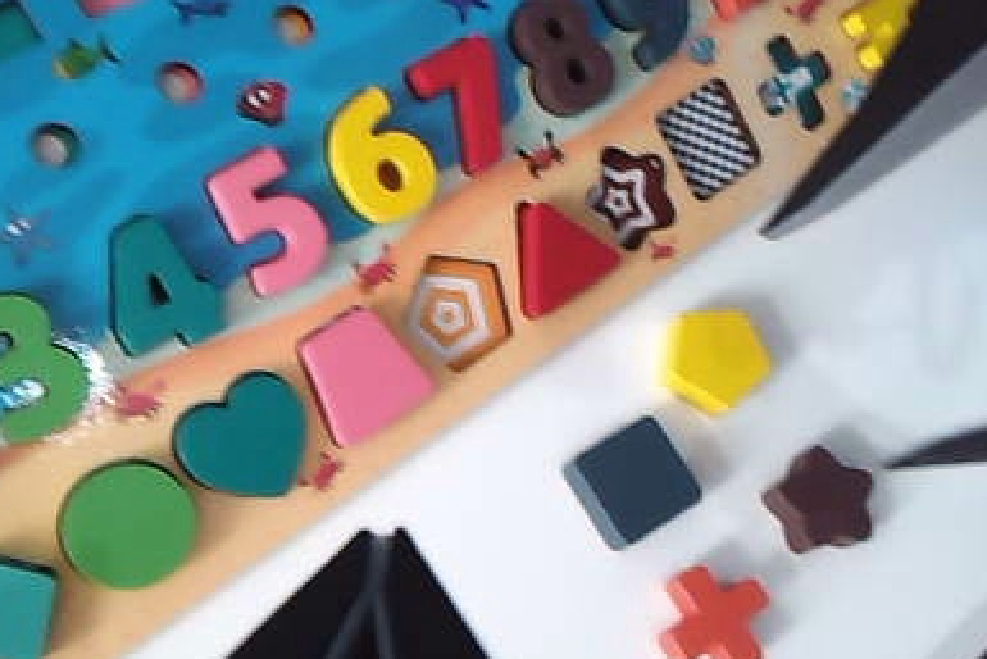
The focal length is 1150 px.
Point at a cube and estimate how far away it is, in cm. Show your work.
Location: (631, 483)
Edge pixels: (588, 511), (679, 452)
Apparent span = √((679 − 588)² + (511 − 452)²) = 108 px
Real span ≈ 3.5 cm
Distance from the camera = focal length × real span ÷ apparent span = 1150 × 3.5 ÷ 108 = 37.3 cm
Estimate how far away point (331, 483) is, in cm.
33.9
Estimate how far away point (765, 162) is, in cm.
40.8
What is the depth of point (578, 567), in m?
0.357
